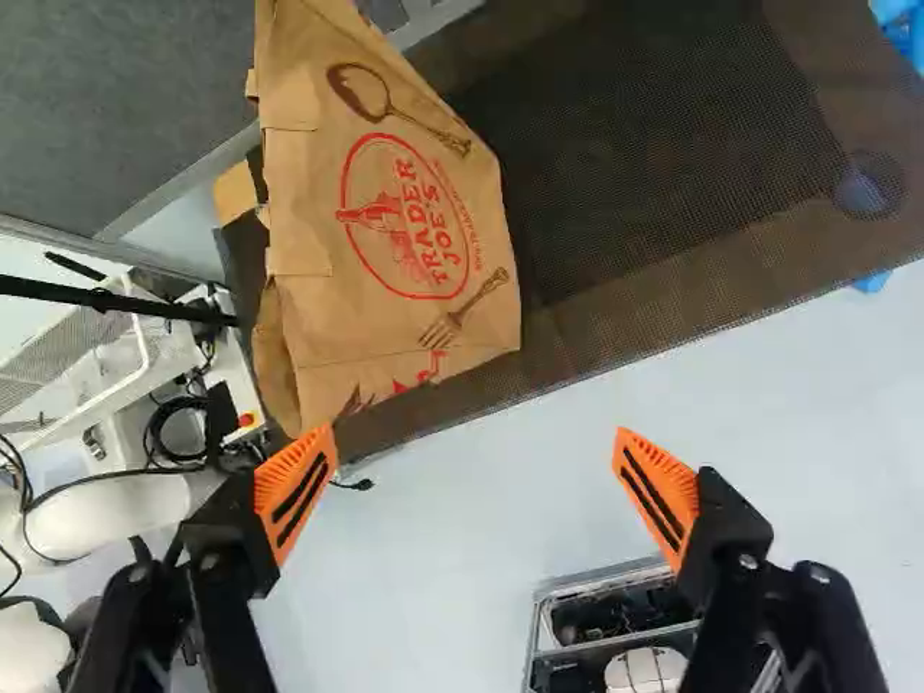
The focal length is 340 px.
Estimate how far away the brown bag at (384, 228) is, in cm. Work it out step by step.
Actual size: about 33.0 cm
Endpoints: (381, 34), (387, 395)
Apparent size = sqrt((387 - 381)^2 + (395 - 34)^2) = 361 px
Depth = focal length * actual size / apparent size = 340 * 33.0 / 361 = 31.1 cm
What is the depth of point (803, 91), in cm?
43.7
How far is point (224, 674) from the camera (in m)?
0.076
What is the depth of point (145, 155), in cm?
62.7
